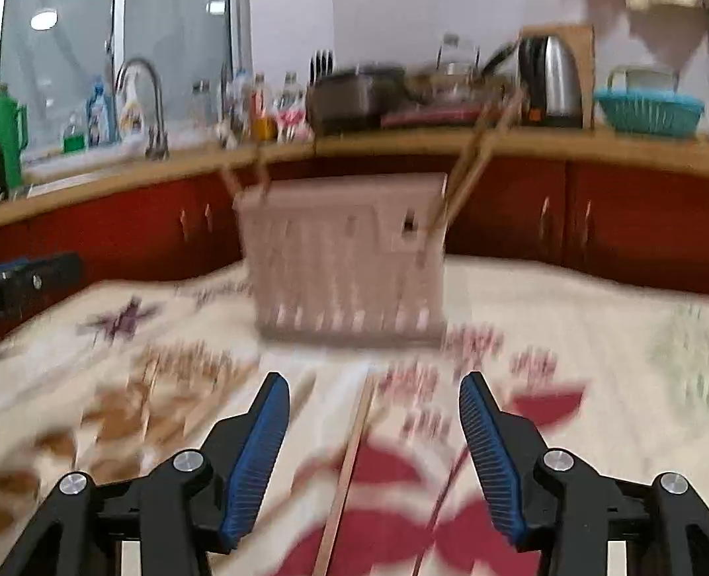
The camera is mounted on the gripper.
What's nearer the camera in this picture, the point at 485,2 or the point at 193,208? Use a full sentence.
Checking the point at 485,2 against the point at 193,208, the one with less depth is the point at 193,208.
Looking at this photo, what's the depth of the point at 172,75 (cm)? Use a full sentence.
From the lens, the point at 172,75 is about 141.9 centimetres away.
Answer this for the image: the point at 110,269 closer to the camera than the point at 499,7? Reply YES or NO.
YES
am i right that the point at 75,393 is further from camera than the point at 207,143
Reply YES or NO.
NO
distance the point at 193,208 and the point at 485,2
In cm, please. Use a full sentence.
A straight line from the point at 193,208 to the point at 485,2 would be 115.6 centimetres long.
